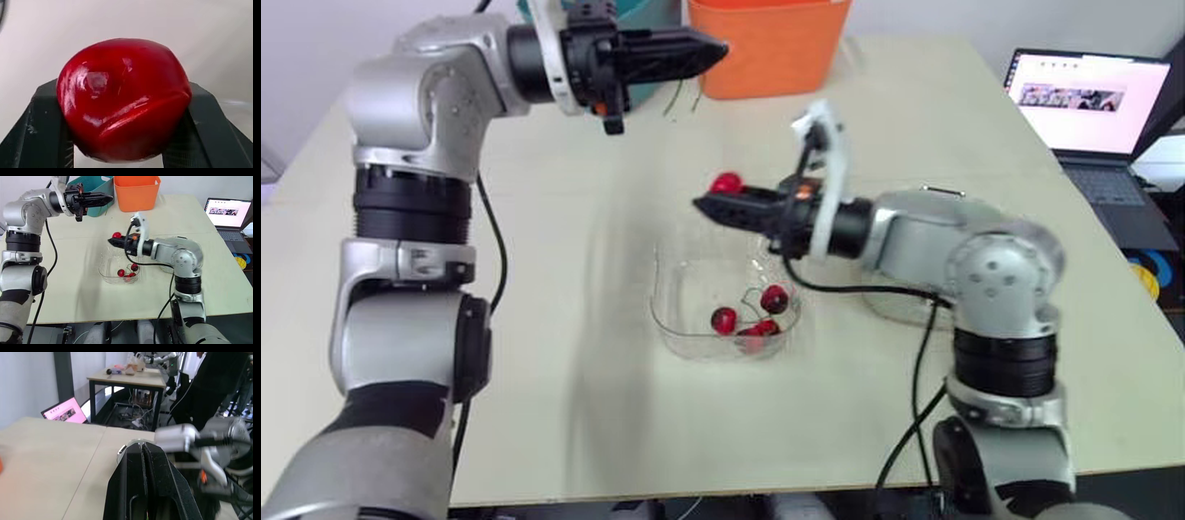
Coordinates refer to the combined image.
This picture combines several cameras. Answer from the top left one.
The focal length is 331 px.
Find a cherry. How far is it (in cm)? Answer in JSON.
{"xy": [122, 98], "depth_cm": 6.7}
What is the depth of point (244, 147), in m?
0.063
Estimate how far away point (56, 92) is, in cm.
7.6
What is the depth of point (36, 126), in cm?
6.6
